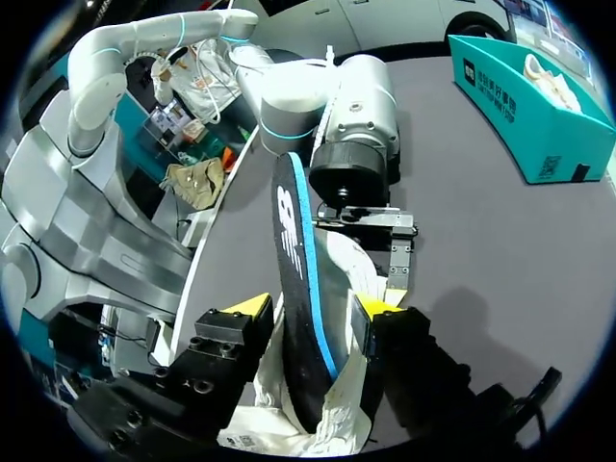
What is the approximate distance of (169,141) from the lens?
5.800 ft

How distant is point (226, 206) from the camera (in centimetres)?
45.1

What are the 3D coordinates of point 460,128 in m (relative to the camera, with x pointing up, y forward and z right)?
(0.170, 0.271, 0.271)

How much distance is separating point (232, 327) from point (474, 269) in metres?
0.24

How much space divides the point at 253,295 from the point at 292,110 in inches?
10.90

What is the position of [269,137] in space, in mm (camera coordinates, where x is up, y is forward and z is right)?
(146, 328, -73)

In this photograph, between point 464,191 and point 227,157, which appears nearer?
point 464,191

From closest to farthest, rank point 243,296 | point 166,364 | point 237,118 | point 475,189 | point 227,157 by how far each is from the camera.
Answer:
point 475,189 → point 243,296 → point 166,364 → point 237,118 → point 227,157

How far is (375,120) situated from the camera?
0.20m

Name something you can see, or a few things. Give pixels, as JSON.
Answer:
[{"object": "insole", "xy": [294, 250]}]

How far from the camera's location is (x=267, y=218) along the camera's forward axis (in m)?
0.36

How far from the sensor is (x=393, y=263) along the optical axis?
0.600 feet

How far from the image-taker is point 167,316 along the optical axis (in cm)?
56.9

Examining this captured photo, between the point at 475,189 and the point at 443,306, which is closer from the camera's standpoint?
the point at 443,306

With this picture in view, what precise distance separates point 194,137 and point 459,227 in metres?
2.56

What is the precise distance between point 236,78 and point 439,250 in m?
0.50

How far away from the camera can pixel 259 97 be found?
325mm

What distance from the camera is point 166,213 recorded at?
895 millimetres
